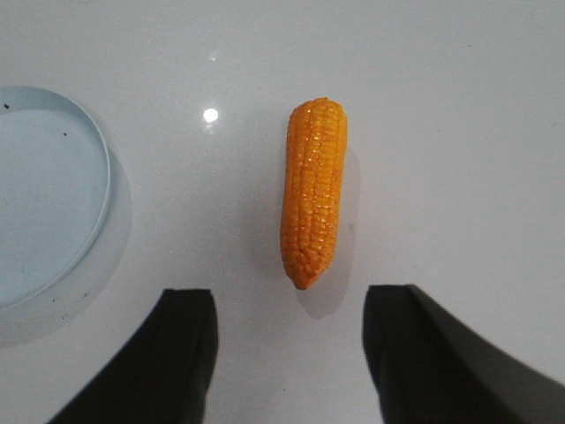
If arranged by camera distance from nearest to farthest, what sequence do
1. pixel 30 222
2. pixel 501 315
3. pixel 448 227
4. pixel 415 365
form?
1. pixel 415 365
2. pixel 501 315
3. pixel 448 227
4. pixel 30 222

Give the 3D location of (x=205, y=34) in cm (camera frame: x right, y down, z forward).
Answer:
(-6.7, -15.0, 39.2)

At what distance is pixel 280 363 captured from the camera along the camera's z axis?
0.972ft

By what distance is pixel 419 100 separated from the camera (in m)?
0.355

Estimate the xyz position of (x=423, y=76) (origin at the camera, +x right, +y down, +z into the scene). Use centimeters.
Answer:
(11.9, -10.4, 36.2)

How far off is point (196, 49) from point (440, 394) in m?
0.366

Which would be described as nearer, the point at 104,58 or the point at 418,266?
the point at 418,266

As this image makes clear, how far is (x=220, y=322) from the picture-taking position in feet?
1.011

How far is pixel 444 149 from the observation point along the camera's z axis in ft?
1.114

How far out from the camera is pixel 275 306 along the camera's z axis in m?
0.309

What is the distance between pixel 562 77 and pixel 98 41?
397 millimetres

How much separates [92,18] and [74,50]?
37mm

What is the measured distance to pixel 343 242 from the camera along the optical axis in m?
0.321

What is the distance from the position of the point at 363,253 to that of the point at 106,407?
0.259 m

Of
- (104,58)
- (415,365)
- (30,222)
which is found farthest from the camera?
(104,58)

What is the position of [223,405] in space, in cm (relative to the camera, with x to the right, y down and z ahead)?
(-3.7, 13.5, 29.0)

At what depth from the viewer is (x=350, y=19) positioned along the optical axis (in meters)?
0.387

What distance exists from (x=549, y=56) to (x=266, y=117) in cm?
23.8

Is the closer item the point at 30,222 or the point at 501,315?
the point at 501,315

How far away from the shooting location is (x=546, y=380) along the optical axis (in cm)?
7.4

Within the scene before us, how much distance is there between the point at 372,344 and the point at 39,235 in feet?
1.025

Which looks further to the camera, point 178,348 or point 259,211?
point 259,211

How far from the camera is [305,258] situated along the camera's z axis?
27.5cm
